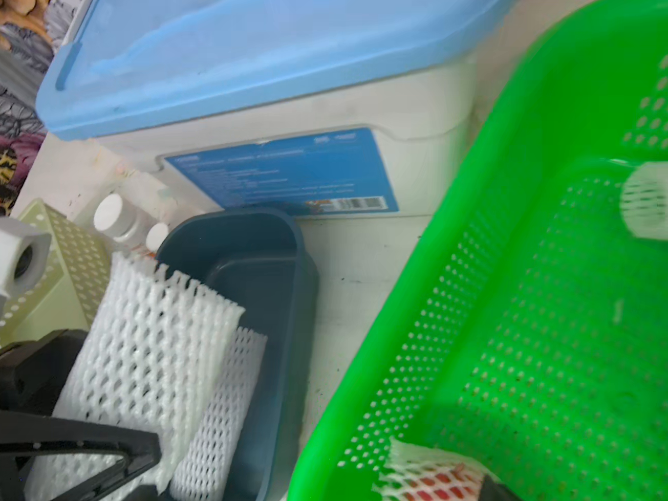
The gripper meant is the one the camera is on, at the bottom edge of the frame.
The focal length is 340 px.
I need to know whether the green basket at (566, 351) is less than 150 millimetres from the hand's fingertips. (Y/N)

N

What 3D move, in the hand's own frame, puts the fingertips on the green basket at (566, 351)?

right by 167 millimetres, down by 45 millimetres, forward by 135 millimetres

